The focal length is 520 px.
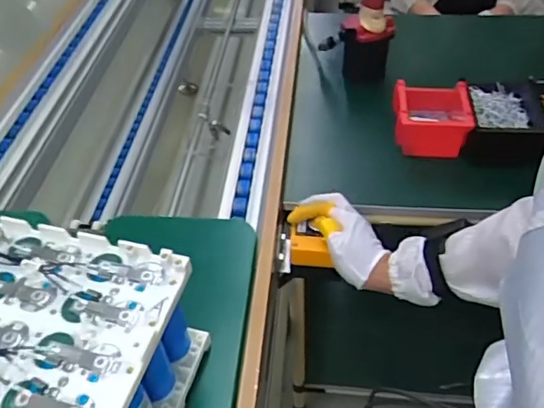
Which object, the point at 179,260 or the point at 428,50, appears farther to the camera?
the point at 428,50

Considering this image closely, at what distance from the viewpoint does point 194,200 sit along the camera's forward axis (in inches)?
74.51

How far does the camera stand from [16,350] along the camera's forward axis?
0.417 metres

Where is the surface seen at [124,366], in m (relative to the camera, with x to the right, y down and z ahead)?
(-0.116, 0.128, 0.410)

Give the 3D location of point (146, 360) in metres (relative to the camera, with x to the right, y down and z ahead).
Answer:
(-0.099, 0.123, 0.411)

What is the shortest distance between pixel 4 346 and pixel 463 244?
457 millimetres

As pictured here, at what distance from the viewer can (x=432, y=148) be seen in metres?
0.830

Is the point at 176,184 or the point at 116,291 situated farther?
the point at 176,184

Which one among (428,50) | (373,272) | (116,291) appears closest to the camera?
(116,291)

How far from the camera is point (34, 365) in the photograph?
0.407 m

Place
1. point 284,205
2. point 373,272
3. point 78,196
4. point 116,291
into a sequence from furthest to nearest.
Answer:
point 78,196 > point 284,205 > point 373,272 > point 116,291

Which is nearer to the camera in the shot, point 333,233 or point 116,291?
point 116,291

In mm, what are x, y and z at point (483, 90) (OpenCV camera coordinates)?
(365, -197, 904)

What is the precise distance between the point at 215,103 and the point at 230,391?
1.489 meters

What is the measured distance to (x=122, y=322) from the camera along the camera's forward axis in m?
0.437

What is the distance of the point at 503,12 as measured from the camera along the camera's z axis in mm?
1234

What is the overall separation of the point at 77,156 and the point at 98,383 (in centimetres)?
132.0

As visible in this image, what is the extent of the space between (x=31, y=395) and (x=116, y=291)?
0.341ft

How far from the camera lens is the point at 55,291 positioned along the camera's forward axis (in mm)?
466

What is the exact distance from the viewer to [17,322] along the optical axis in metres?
0.443

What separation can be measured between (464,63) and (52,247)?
0.990m

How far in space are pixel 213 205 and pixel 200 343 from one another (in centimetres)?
138.2

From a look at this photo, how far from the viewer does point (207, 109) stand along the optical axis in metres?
1.893
